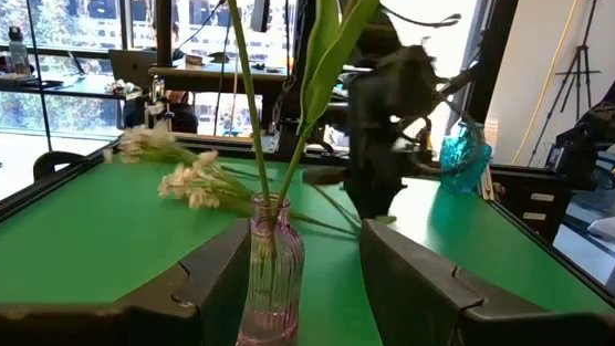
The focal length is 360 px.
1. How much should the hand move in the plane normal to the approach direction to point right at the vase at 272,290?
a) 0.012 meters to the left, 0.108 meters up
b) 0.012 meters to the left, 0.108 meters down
b
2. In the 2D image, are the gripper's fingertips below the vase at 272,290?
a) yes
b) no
b
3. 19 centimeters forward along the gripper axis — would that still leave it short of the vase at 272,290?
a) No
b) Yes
a
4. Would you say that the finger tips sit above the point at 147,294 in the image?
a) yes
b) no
a
